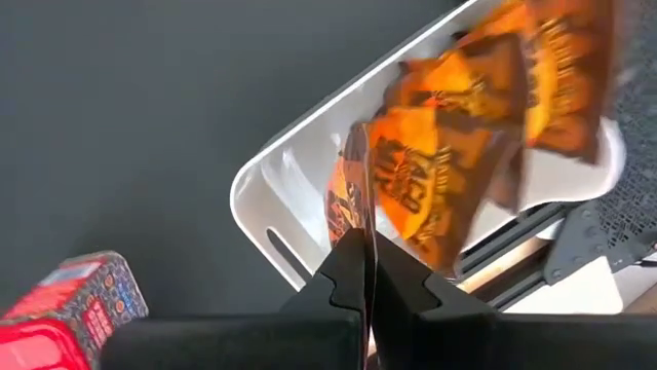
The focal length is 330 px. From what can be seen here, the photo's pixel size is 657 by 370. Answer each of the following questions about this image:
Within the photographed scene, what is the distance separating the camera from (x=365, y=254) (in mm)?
89

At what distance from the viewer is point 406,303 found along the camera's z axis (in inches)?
2.51

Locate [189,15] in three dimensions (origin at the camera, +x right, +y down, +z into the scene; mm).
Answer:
(-88, -108, 210)

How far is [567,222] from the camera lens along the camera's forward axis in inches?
10.88

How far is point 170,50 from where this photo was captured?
0.705ft

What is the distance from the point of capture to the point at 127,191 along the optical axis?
0.24 metres

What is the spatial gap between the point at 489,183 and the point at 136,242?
0.800 ft

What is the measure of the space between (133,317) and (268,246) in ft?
0.47

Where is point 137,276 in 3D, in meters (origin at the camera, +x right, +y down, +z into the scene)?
(-0.150, 0.070, 0.260)

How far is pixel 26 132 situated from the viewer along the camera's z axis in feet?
0.71

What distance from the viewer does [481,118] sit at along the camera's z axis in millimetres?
146

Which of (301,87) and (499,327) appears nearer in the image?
(499,327)

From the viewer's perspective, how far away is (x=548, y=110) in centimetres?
16.1

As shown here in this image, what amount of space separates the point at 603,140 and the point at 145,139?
0.846 feet

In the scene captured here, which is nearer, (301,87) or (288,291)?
(301,87)

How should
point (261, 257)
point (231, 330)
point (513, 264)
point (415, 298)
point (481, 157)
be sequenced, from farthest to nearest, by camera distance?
point (513, 264) → point (261, 257) → point (481, 157) → point (415, 298) → point (231, 330)

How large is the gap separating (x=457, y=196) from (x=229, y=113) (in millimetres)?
161
